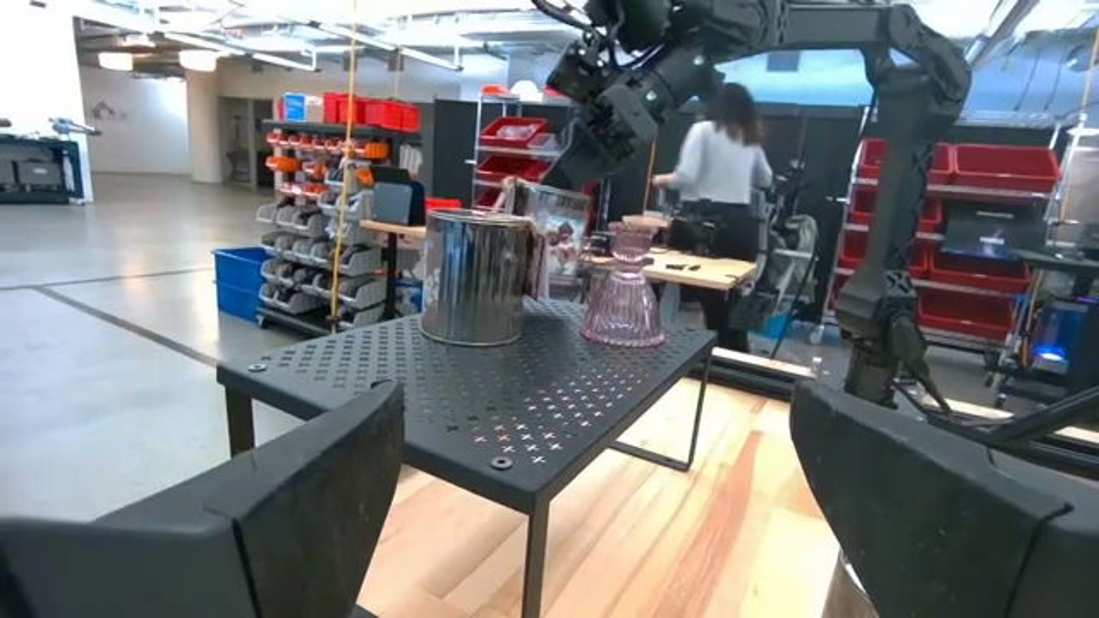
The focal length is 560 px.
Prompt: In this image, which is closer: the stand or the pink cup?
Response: the stand

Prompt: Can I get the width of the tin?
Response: 0.070 meters

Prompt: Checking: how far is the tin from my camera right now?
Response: 0.386 meters

